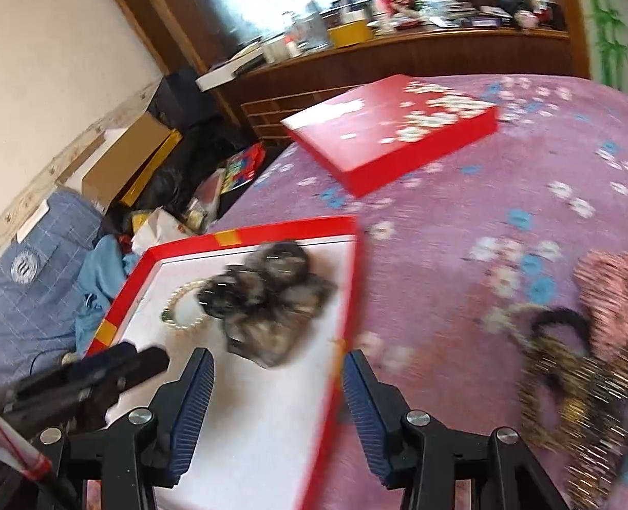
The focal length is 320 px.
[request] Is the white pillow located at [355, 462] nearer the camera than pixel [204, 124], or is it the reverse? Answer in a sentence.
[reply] I don't see any white pillow in this image.
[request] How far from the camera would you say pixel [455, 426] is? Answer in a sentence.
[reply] It's roughly 15.1 cm from the lens.
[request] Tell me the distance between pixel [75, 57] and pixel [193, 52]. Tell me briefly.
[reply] Approximately 65.1 cm.
